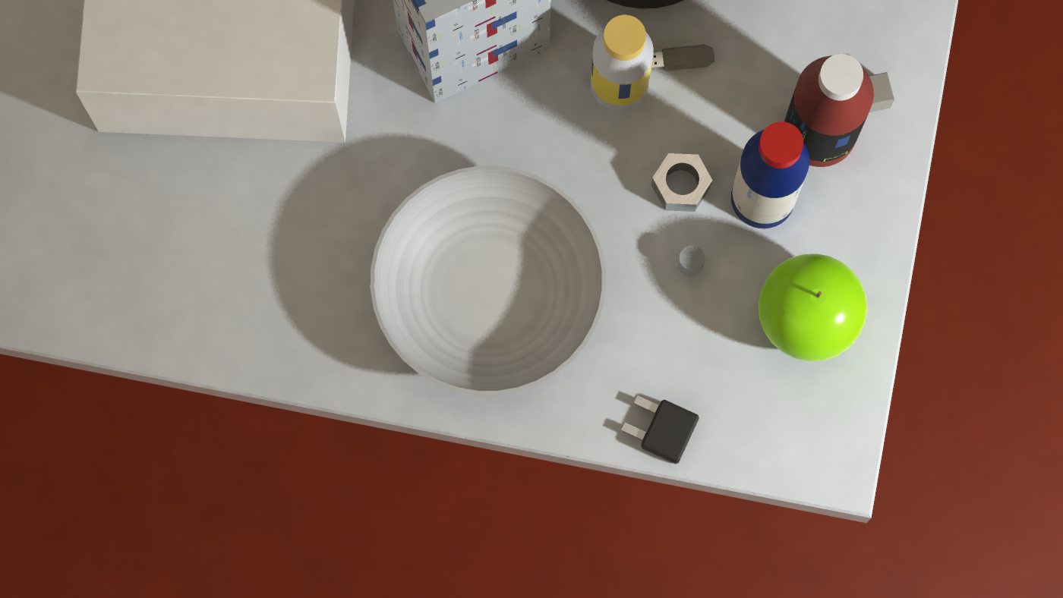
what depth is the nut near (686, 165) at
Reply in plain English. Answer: The distance from the camera to the nut near (686, 165) is 1.87 m.
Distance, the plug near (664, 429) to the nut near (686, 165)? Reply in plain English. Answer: Between the plug near (664, 429) and the nut near (686, 165), the distance is 0.20 m.
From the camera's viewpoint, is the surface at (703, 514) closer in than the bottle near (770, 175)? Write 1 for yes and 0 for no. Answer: 0
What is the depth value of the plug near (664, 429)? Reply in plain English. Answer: Looking through the camera, the plug near (664, 429) is about 1.82 m away.
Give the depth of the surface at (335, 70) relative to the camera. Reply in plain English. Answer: Seen from the camera, the surface at (335, 70) lies at a depth of 1.80 m.
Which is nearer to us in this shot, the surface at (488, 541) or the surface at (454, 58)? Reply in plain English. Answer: In this photo, of the surface at (488, 541) and the surface at (454, 58), the one closer to the camera is the surface at (454, 58).
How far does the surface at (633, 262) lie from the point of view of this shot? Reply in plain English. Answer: Relative to the camera, the surface at (633, 262) sits at a depth of 1.87 m.
